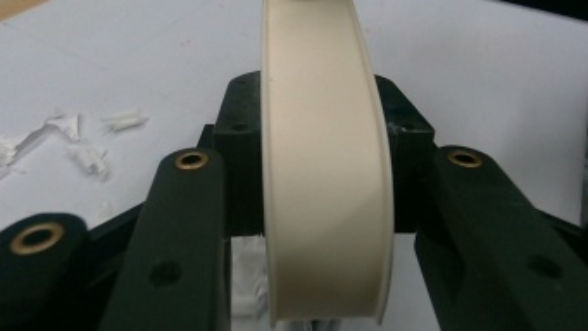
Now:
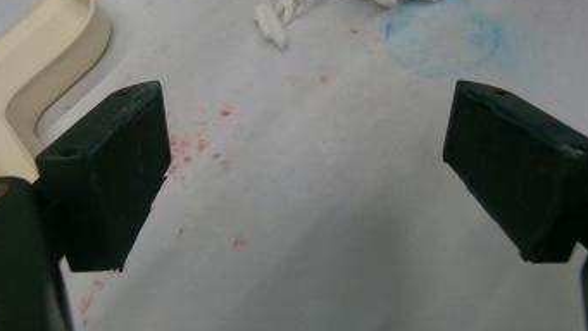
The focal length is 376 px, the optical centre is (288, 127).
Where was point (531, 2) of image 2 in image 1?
out of view
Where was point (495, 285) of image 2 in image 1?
out of view
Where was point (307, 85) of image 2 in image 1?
out of view
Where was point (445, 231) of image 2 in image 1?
out of view
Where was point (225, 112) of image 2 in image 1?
out of view
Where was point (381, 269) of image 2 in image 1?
out of view
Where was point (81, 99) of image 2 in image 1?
out of view
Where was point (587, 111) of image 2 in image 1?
out of view
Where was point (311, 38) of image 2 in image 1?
out of view
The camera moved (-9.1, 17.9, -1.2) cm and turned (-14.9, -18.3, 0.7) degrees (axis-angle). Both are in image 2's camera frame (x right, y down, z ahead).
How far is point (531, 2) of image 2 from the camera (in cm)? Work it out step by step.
In image 1: out of view, so can't triangulate
Estimated depth ≈ 15.3 cm
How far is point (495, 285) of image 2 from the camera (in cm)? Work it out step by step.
In image 1: out of view, so can't triangulate
Estimated depth ≈ 10.7 cm
